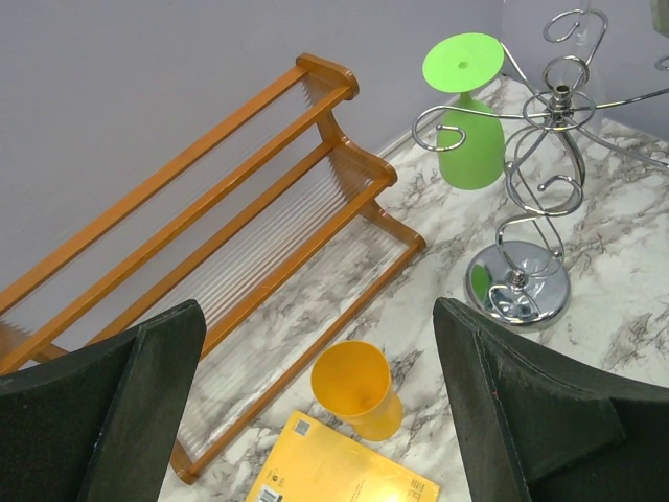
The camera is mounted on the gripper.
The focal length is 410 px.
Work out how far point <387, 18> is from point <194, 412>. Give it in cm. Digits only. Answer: 70.0
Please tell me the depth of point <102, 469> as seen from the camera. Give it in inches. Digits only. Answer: 3.3
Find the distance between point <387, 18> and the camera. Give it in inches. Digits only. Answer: 26.3
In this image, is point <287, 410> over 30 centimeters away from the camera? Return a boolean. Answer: true
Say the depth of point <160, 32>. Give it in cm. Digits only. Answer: 48.9
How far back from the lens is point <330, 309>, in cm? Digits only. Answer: 66.7
